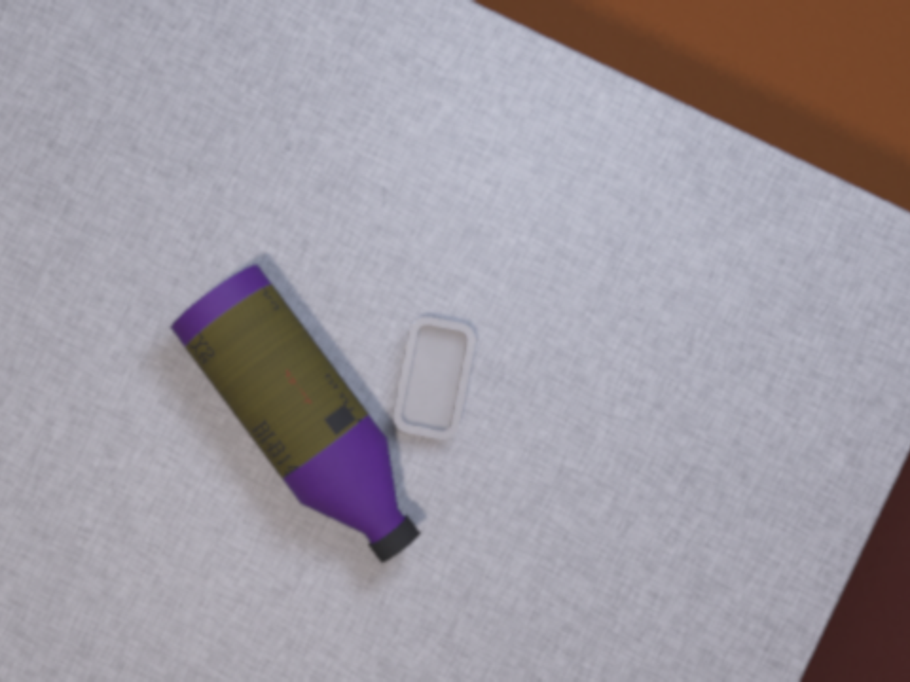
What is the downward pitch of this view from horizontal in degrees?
85
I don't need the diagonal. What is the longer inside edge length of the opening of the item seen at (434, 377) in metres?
0.06
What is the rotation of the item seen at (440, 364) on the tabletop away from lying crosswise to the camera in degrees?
79
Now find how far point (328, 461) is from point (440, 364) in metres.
0.11
